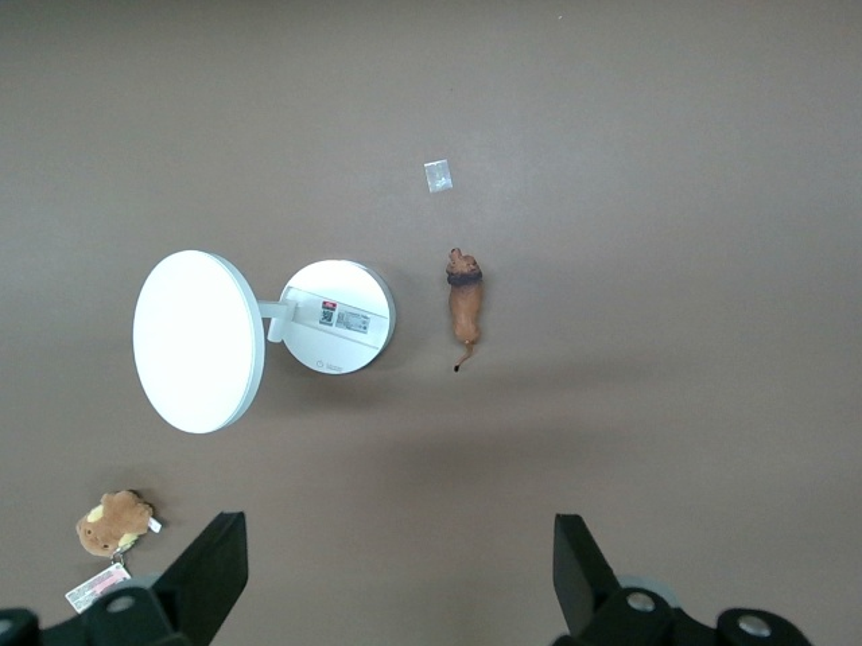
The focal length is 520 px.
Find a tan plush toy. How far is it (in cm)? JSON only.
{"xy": [109, 530], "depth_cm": 58.5}
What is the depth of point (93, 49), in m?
0.55
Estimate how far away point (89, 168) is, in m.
0.57
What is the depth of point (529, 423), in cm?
56.3
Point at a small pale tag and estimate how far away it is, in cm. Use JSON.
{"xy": [78, 598], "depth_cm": 62.8}
